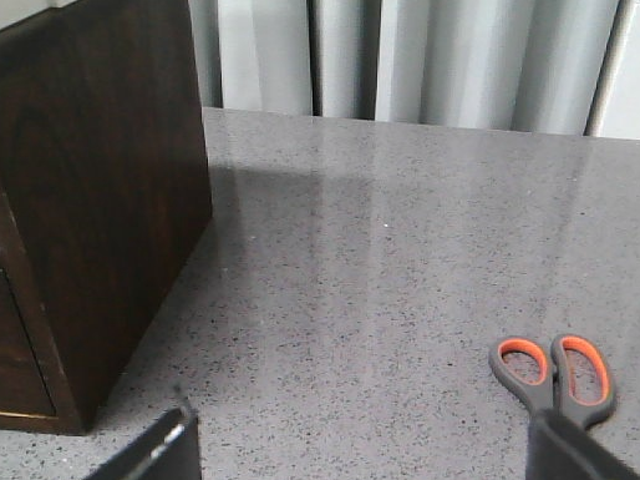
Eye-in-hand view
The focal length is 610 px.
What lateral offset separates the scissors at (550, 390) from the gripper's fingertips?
From here, 11.4 cm to the right.
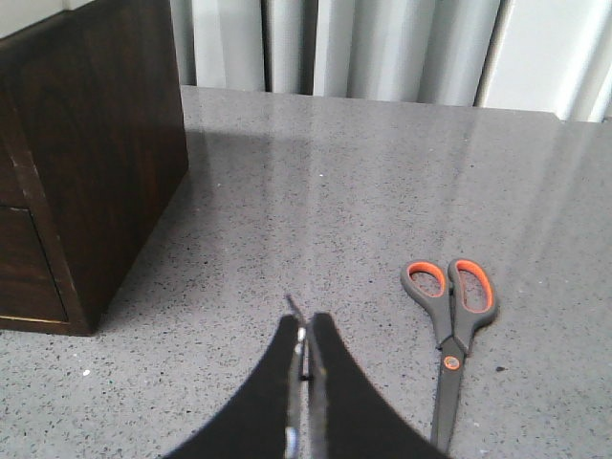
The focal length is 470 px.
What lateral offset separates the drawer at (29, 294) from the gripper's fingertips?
From here, 19.0 cm to the left.
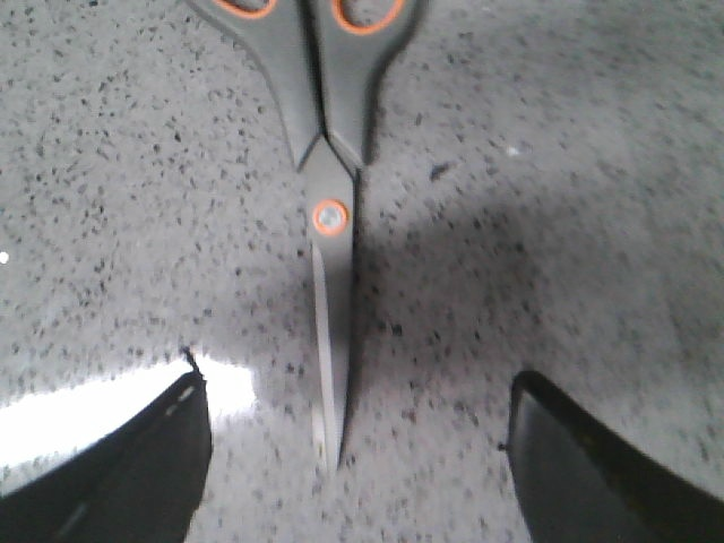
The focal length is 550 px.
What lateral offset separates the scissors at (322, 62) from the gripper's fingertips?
From here, 1.3 cm to the left.
